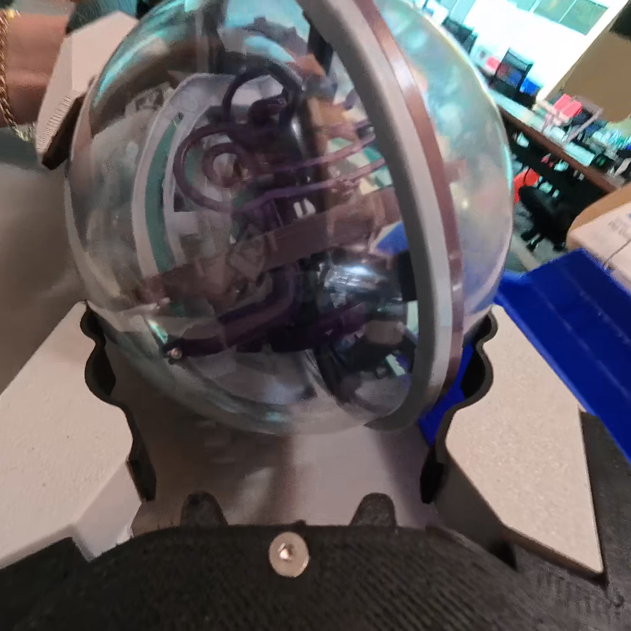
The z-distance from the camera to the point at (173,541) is 2 in.
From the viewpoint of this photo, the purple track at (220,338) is 3 in away.
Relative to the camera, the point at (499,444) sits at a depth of 3 in.
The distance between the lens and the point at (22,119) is 8 in.
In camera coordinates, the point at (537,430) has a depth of 3 in.
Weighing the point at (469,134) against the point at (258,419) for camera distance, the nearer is the point at (469,134).
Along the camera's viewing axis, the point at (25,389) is 3 in out.
